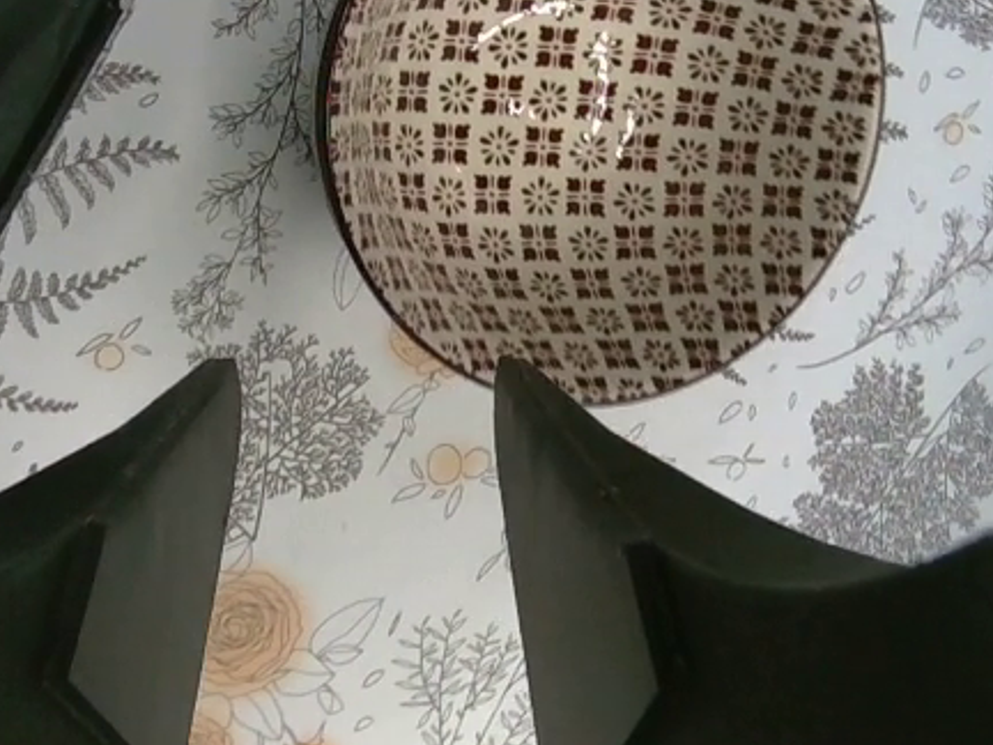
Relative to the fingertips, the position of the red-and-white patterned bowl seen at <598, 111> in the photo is higher.
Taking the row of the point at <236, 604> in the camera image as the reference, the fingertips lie above it.
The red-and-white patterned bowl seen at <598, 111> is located 4.3 inches from the end effector's fingertips.
